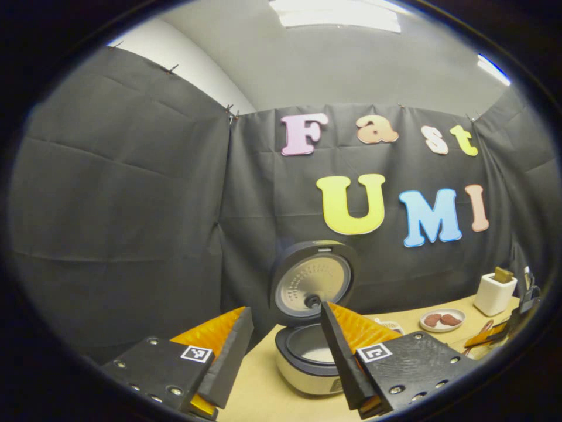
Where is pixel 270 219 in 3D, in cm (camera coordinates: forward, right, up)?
(97.1, -5.4, -5.0)

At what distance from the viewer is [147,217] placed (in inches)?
24.32

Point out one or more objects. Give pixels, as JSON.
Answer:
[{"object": "spoon", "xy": [489, 323]}, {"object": "open cooker", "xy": [306, 357]}]

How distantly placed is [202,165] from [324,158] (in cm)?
68.8

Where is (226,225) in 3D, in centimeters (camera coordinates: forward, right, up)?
(102.2, -31.0, -9.2)

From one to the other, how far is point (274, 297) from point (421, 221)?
2.757 ft

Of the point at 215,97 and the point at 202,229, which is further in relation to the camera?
the point at 215,97

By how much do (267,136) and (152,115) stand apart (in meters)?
0.74

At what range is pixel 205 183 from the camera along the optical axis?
961mm

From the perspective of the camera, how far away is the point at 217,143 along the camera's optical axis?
1090 millimetres

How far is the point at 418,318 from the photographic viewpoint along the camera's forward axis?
0.49 metres

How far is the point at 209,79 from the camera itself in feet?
5.90

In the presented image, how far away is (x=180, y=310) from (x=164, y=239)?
374 millimetres

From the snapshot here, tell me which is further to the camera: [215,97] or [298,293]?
[215,97]

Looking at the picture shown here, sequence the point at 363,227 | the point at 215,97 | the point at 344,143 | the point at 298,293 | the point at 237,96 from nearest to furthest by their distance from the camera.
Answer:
the point at 298,293 < the point at 363,227 < the point at 344,143 < the point at 215,97 < the point at 237,96

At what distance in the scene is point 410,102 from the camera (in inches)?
79.04

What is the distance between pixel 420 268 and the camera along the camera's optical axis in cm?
71.5

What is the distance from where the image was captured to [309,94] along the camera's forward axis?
258.1 cm
